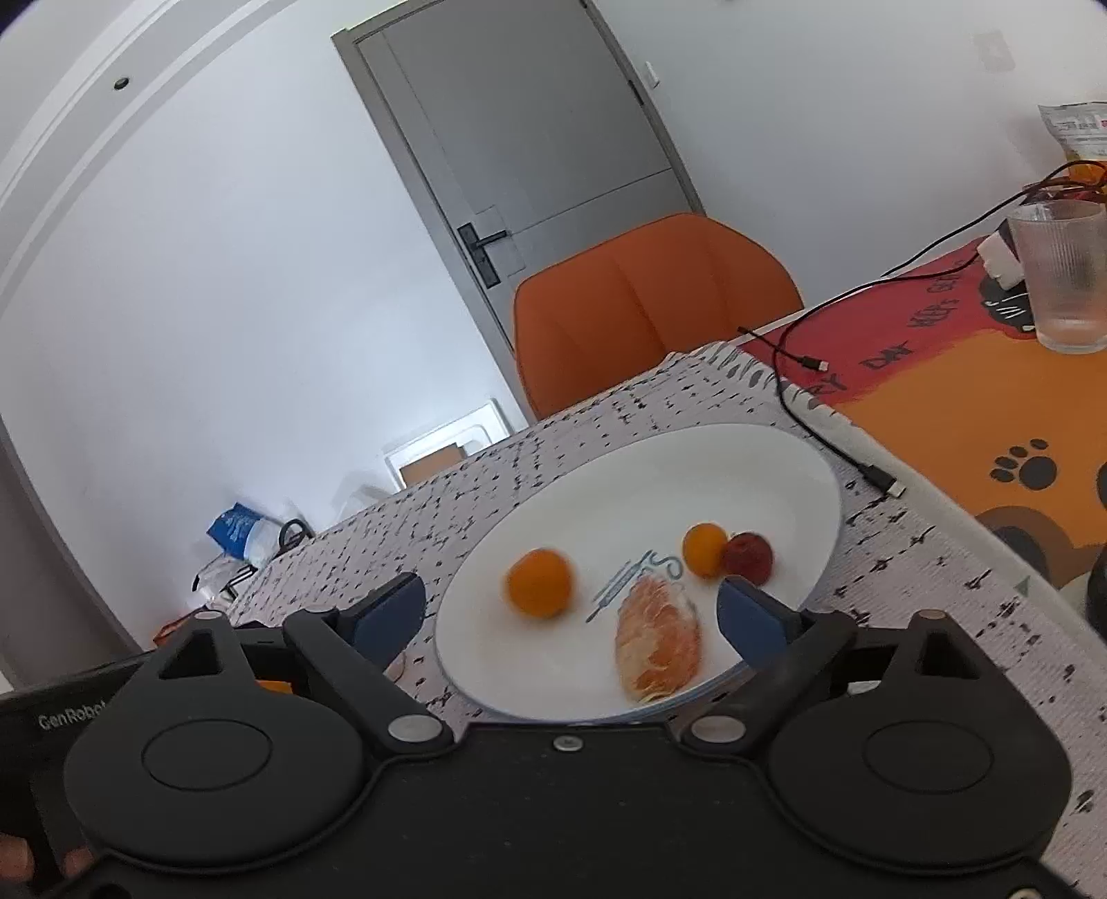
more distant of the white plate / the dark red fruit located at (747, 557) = white plate
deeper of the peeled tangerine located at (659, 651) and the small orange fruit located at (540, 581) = small orange fruit
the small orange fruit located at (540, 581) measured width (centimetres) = 3.5
